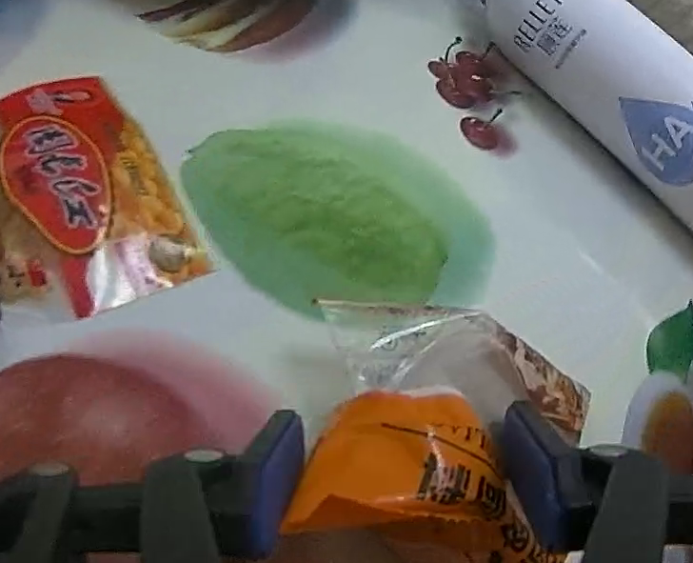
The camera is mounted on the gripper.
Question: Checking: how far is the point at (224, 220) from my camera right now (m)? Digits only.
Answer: 0.224

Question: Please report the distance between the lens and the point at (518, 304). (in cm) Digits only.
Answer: 23.9

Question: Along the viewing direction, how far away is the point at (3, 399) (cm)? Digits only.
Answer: 16.7

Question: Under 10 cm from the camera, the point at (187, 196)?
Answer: No

